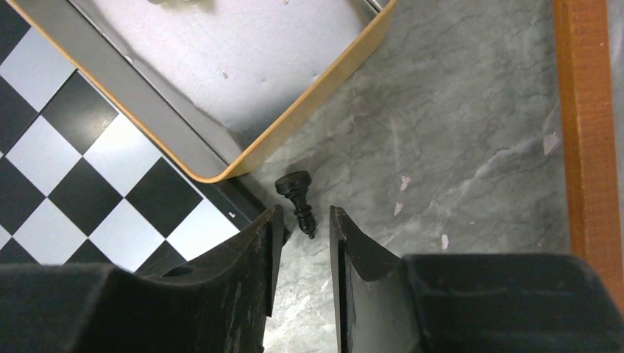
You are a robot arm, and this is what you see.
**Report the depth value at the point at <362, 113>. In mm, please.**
Looks like 173 millimeters.

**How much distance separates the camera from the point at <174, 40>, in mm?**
Approximately 176 millimeters.

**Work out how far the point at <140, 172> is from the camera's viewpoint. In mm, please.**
The camera is 169 millimeters from the point at <140, 172>.

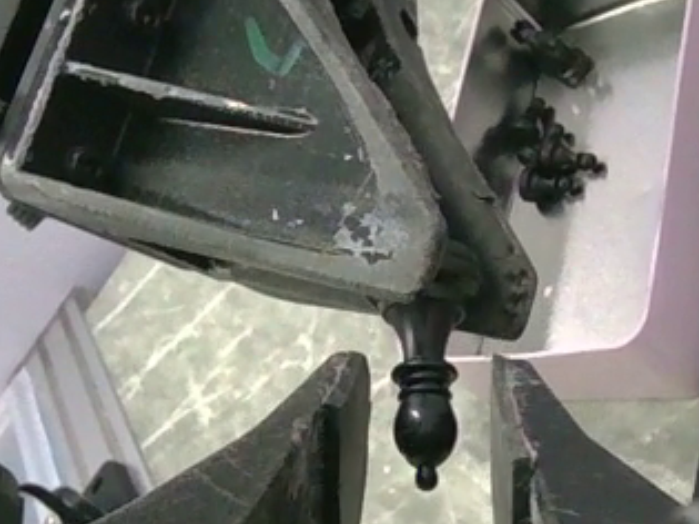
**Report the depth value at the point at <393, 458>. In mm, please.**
Looks like 430 millimeters.

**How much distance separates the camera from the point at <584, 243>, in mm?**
Approximately 398 millimeters.

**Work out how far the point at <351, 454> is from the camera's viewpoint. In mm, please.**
The camera is 135 millimeters from the point at <351, 454>.

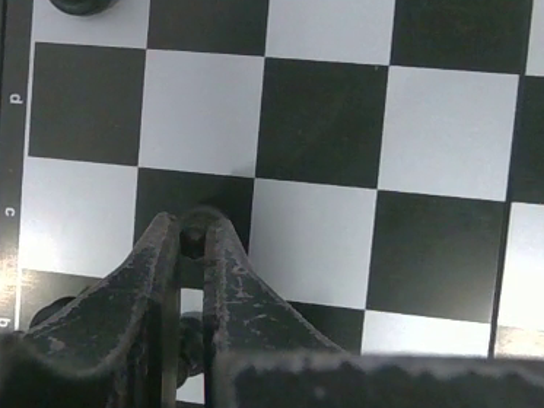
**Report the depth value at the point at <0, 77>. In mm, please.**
Looks like 167 millimeters.

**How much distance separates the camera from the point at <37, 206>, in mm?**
Approximately 171 millimeters.

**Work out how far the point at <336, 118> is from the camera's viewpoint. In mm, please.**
The camera is 163 millimeters from the point at <336, 118>.

